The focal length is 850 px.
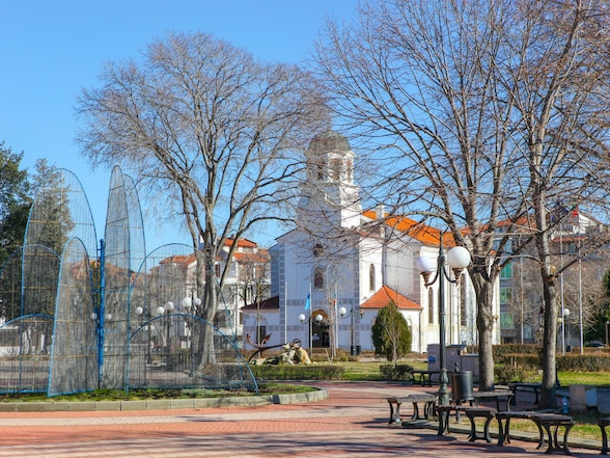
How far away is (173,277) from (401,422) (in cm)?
1139

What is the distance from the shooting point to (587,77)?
13.8m

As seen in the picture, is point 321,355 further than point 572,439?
Yes

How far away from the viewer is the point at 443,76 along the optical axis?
74.9 ft

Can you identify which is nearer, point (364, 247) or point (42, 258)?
point (364, 247)

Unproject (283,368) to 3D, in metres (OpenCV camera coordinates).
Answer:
(-0.88, 5.73, 34.98)

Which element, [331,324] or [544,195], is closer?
[544,195]

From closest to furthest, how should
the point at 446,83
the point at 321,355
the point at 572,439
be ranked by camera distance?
the point at 572,439 → the point at 446,83 → the point at 321,355

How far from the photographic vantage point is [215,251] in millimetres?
31494

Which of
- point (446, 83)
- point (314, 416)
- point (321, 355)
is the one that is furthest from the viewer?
point (321, 355)

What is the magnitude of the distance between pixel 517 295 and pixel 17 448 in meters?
62.8

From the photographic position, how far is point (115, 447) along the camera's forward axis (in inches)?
553

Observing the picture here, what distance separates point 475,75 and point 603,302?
170 feet

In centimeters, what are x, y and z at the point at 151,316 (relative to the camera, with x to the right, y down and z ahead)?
(-489, 278, 2715)

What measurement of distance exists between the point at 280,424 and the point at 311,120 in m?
14.8

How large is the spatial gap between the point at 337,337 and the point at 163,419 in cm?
4582

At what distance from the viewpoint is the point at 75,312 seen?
74.4ft

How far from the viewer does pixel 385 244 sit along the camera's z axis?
71.7ft

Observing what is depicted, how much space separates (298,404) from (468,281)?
5429 centimetres

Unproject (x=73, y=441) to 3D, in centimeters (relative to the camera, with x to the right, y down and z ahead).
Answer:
(-404, 371, 1483)

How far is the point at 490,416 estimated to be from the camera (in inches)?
576

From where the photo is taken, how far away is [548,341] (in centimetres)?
2043

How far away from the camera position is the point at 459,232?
21.2m
